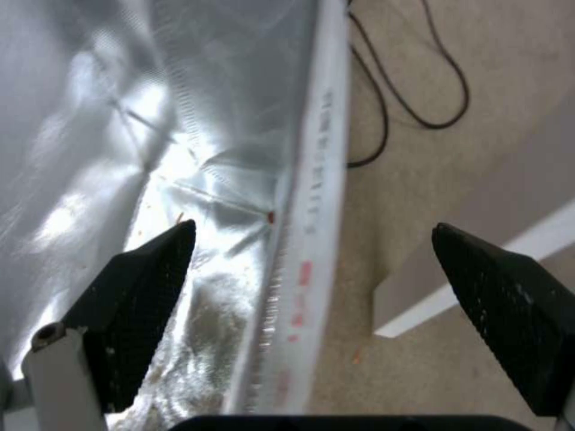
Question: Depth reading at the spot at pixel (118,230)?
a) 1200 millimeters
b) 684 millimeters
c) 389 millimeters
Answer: c)

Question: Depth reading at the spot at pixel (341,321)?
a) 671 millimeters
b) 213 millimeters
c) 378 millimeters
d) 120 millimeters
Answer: c)

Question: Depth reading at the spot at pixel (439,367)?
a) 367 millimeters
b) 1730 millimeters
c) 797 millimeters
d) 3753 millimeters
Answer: a)

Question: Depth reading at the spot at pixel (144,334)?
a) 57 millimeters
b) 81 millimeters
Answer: b)

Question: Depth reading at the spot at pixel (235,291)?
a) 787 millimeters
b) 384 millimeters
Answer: b)

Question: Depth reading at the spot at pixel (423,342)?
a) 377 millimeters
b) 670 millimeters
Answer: a)

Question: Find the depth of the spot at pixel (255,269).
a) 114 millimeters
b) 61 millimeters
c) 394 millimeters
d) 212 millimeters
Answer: c)

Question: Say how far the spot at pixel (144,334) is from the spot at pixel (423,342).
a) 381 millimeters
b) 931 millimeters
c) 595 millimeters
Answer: a)

